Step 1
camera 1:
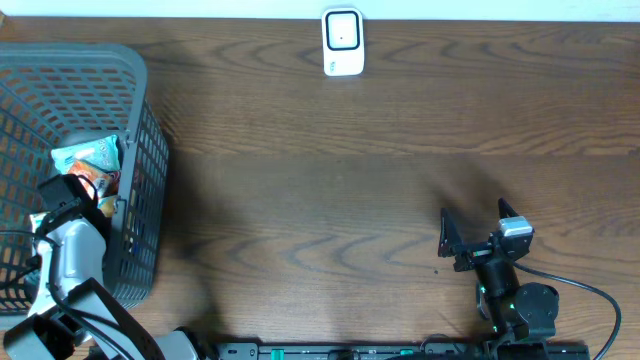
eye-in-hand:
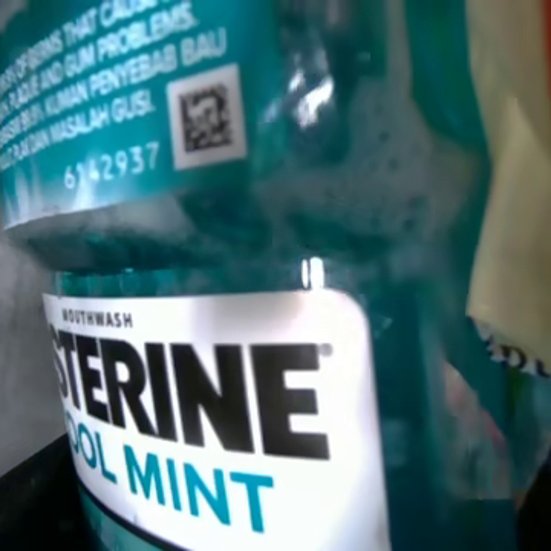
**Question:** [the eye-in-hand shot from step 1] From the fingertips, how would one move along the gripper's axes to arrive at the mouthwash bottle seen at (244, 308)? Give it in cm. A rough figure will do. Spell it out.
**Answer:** Left zero centimetres, up five centimetres, back two centimetres

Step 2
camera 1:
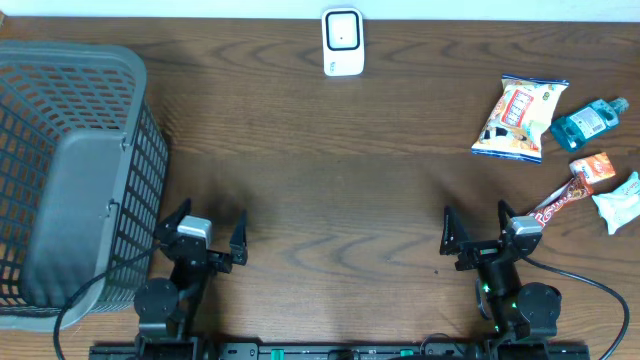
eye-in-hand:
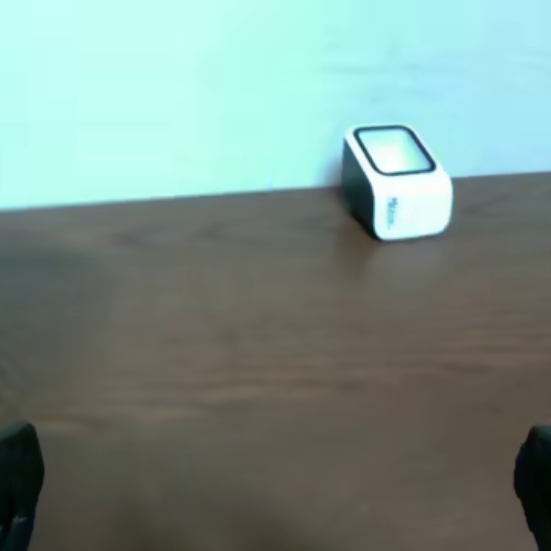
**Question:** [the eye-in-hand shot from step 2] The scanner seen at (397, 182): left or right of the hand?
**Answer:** Right

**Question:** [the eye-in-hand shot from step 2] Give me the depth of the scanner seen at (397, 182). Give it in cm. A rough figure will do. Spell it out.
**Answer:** Forty-eight centimetres

